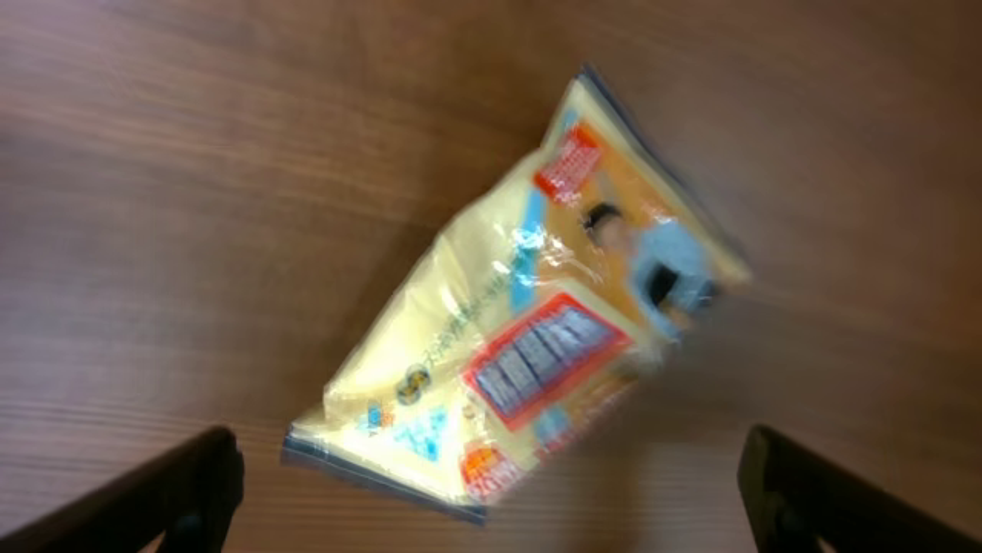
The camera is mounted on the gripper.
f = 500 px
Q: Does the hand's line of travel pass the packet at <563, 281> at a distance of 2cm or less? Return a boolean.
A: false
Q: How far forward of the tool tip is the packet at <563, 281>, along the tool axis?
A: 10.8cm
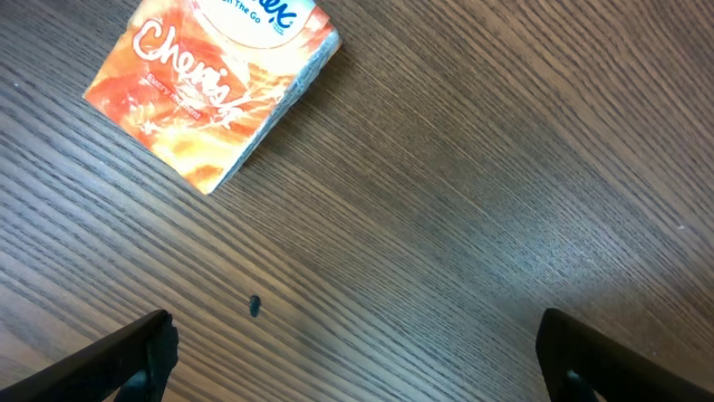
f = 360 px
Q: Does the hand's line of travel pass the red packet at <214, 61> at a distance of 3.9cm or less? Return a boolean.
A: false
Q: How far forward of the tool tip is the red packet at <214, 61>, along the tool axis?
A: 5.2cm
